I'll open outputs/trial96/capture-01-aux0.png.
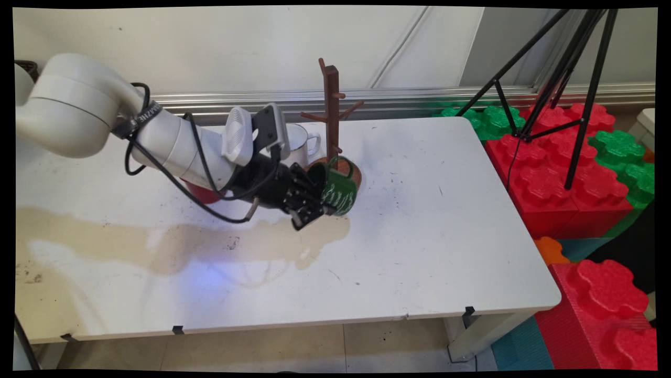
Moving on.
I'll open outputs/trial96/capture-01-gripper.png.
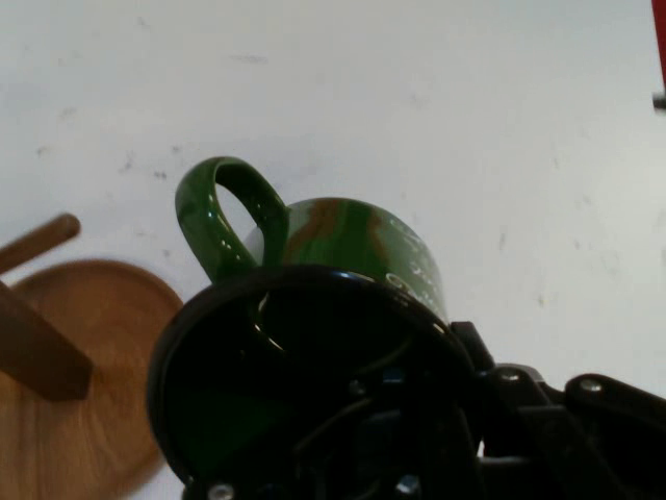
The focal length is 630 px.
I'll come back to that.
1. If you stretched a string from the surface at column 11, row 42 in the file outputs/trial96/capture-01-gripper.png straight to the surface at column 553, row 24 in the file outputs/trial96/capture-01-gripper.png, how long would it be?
432mm
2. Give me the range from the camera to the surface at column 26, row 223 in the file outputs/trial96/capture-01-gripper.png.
430mm
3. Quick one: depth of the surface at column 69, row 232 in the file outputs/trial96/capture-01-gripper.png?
423mm
